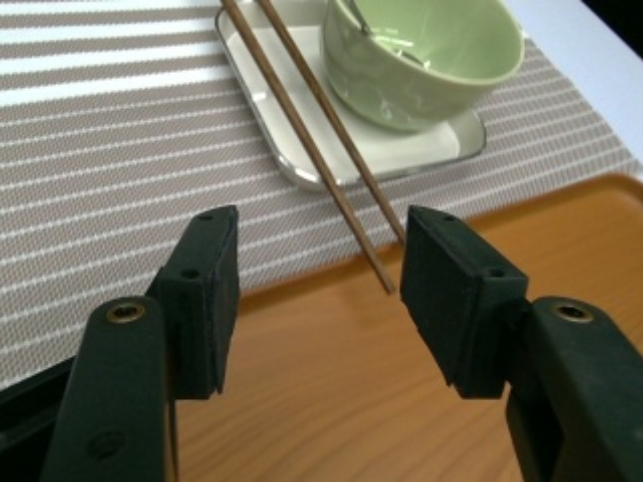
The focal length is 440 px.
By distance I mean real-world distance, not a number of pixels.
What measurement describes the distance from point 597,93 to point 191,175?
0.365 m

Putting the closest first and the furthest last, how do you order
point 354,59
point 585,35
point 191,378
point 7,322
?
1. point 191,378
2. point 7,322
3. point 354,59
4. point 585,35

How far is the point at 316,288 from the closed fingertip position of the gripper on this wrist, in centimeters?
9.8

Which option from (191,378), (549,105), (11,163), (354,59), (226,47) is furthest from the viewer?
(549,105)

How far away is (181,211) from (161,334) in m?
0.154

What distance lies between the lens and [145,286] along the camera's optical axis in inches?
7.34

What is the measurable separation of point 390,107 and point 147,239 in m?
0.148

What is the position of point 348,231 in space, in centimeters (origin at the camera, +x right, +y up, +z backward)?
(1.4, 0.5, -23.8)

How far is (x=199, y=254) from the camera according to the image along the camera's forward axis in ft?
0.272

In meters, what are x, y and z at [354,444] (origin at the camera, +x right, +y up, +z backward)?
(0.013, -0.084, -0.180)

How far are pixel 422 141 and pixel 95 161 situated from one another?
7.68 inches

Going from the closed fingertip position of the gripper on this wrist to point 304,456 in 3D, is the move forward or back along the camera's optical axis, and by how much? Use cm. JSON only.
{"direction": "forward", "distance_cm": 5.9}

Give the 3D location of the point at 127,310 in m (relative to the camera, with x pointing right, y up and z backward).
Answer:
(-0.032, -0.011, -0.070)

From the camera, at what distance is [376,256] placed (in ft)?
0.693

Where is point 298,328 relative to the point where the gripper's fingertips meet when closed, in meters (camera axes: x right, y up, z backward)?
(-0.013, -0.037, -0.085)

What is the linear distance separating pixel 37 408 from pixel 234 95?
0.229 m

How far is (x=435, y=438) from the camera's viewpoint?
0.192 meters

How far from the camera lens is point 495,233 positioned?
0.871 feet

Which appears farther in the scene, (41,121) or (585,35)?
(585,35)

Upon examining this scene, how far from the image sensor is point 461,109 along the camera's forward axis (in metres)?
0.248

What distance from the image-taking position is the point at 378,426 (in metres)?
0.187

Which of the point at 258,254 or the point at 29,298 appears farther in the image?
the point at 258,254

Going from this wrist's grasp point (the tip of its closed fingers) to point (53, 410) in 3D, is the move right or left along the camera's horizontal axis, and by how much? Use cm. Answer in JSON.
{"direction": "left", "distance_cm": 4.3}

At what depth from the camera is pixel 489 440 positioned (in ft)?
0.656

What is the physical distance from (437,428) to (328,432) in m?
0.051

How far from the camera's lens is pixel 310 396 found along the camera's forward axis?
0.602ft

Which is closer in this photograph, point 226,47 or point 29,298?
point 29,298
